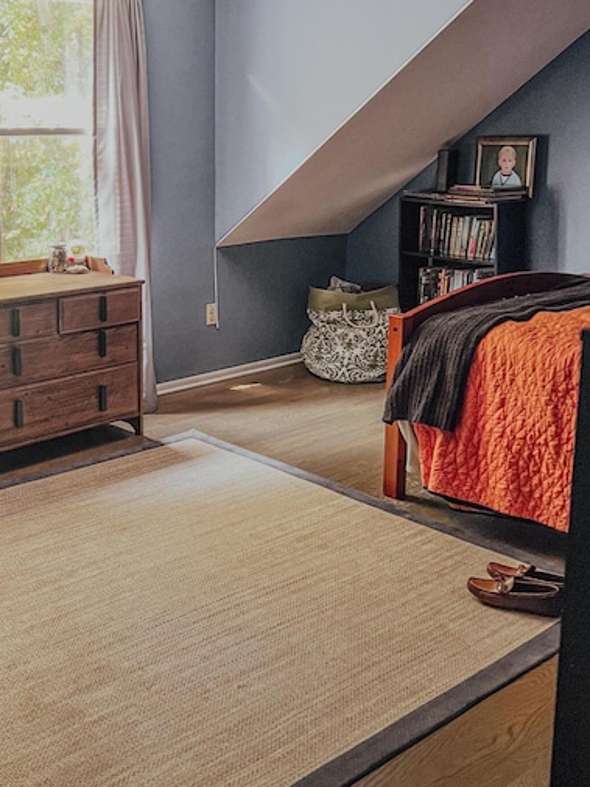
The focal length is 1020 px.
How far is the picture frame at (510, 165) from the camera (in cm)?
485.5
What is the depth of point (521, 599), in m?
2.836
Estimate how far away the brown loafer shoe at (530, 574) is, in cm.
296.9
